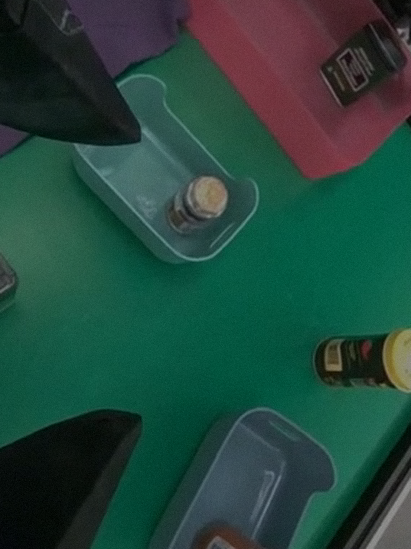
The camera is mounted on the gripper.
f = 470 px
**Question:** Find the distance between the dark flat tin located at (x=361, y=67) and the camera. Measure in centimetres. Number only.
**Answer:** 50.4

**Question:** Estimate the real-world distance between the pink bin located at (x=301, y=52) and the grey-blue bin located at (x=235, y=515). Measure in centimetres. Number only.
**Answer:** 49.3

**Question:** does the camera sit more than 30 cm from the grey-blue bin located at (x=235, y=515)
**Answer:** Yes.

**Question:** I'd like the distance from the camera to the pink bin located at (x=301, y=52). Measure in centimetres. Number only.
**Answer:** 54.2

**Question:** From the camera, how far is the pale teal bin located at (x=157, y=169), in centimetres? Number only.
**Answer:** 43.5

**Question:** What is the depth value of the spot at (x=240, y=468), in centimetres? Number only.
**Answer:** 41.7

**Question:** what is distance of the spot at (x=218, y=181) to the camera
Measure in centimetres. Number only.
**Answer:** 39.4

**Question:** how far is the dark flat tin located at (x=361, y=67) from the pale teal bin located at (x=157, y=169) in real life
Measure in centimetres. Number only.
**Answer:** 26.1

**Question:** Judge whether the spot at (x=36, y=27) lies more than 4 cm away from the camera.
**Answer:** Yes.

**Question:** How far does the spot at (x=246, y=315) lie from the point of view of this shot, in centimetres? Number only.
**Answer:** 45.2

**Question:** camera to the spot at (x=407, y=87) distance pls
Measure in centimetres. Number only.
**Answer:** 54.0

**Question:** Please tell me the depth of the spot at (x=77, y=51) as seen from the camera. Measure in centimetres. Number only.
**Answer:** 7.0

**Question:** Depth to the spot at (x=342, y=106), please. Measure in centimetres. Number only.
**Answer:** 54.9

